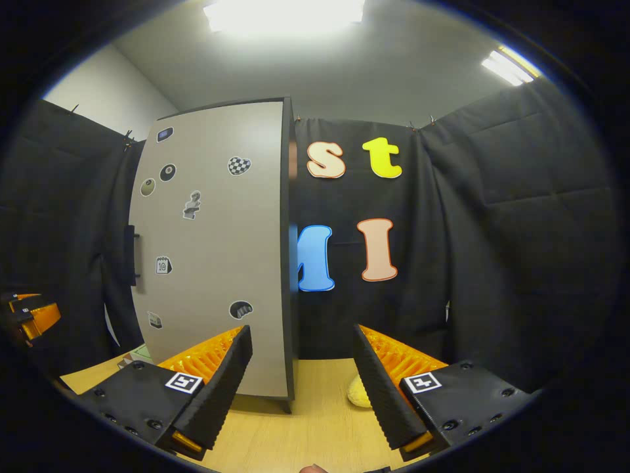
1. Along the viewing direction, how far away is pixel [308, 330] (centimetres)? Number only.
88.3
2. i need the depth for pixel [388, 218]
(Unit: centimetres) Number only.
91.3
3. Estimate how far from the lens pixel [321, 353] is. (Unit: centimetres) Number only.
81.7
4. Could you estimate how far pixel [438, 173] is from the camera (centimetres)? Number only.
80.9
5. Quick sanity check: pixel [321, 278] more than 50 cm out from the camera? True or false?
True.
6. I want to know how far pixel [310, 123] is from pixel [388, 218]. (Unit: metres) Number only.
0.698
